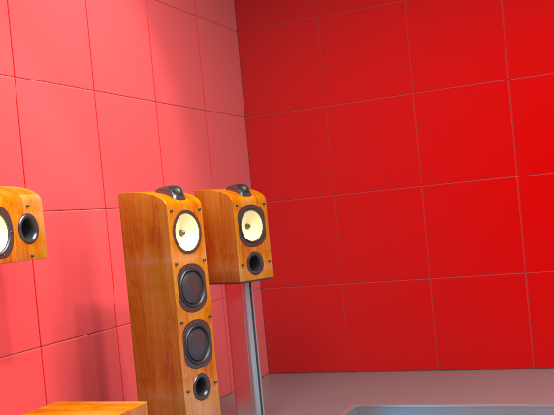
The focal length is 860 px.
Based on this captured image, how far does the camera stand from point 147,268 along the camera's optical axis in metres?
3.15

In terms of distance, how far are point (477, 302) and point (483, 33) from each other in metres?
1.40

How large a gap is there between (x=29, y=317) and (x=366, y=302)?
2151mm

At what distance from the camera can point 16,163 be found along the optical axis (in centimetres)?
314

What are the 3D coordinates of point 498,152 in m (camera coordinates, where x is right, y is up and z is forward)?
(1.14, 0.28, 4.46)

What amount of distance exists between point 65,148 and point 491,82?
2.25 metres

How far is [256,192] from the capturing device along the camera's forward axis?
3738 mm

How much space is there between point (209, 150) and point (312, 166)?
2.10 ft

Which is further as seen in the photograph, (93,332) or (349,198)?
(349,198)

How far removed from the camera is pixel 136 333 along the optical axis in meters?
3.20

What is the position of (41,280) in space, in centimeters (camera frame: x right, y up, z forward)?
(-88, -27, 320)

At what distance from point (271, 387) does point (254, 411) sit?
3.03 feet

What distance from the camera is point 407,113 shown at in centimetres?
464

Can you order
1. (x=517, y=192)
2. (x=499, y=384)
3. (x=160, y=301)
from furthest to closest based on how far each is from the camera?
(x=517, y=192) > (x=499, y=384) > (x=160, y=301)

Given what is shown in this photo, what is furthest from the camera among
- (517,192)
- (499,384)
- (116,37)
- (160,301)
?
(517,192)

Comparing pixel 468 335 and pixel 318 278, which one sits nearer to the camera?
pixel 468 335

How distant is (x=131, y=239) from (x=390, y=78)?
6.74 ft

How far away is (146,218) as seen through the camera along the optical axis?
124 inches

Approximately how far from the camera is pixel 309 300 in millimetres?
4886

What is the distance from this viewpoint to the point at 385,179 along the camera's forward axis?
4.70 metres

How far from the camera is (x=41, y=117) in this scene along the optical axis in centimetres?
330

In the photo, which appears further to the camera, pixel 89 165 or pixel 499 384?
pixel 499 384

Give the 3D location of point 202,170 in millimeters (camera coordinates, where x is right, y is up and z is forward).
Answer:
(-387, 193, 4467)
